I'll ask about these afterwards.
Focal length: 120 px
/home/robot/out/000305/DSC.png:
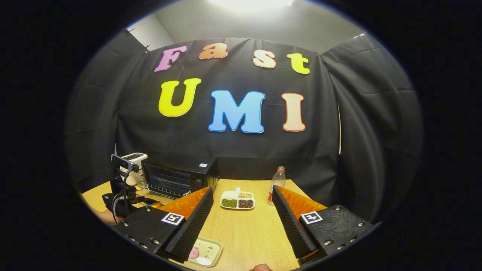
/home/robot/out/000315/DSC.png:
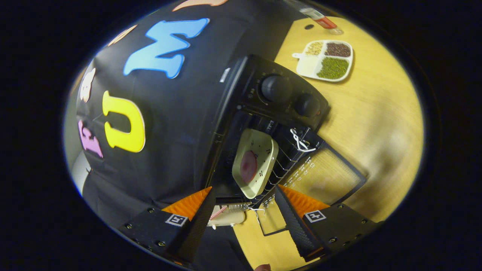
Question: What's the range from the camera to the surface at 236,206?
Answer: ~32.3 cm

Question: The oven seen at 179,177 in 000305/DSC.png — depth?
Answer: ~53.2 cm

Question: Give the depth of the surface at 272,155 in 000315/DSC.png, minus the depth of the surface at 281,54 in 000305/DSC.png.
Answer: -52.4 cm

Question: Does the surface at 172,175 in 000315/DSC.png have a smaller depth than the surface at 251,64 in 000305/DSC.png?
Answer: yes

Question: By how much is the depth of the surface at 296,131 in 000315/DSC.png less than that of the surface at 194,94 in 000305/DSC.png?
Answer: 48.4 cm

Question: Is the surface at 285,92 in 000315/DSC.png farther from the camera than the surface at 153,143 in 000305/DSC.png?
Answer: no

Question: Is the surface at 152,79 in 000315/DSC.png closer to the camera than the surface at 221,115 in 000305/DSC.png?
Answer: yes

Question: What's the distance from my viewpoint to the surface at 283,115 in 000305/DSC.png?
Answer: ~70.2 cm

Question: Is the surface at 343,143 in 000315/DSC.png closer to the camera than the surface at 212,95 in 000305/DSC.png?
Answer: yes

